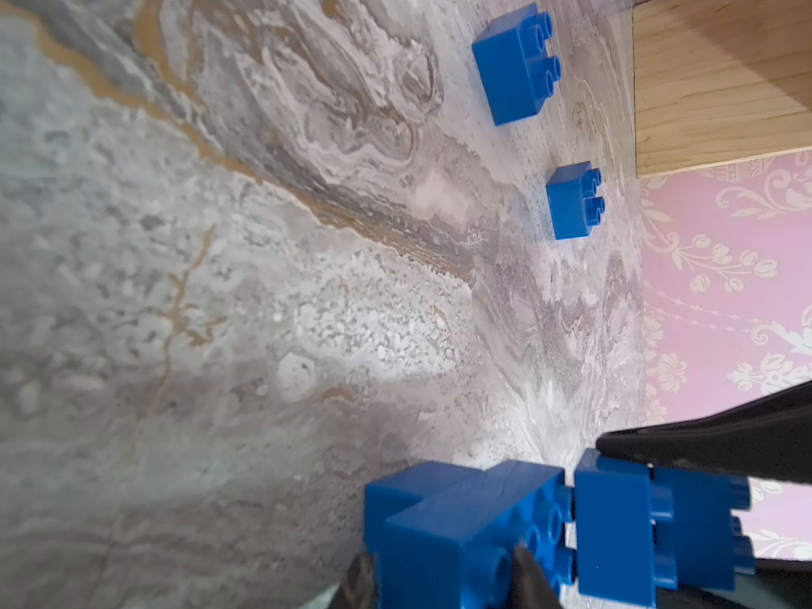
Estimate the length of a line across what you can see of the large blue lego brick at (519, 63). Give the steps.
Physical span ~ 2.8 cm
Endpoints: (480, 75), (546, 55)
Span in the image = sqrt((546 - 480)**2 + (75 - 55)**2) = 69 px
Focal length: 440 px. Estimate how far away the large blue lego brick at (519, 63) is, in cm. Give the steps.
Distance = focal length * physical span / span in the image = 440 * 2.8 / 69 = 17.9 cm
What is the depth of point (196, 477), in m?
0.078
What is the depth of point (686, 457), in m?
0.121
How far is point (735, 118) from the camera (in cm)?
49.8
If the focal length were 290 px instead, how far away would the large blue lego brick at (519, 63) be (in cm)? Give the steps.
Distance = focal length * physical span / span in the image = 290 * 2.8 / 69 = 11.8 cm
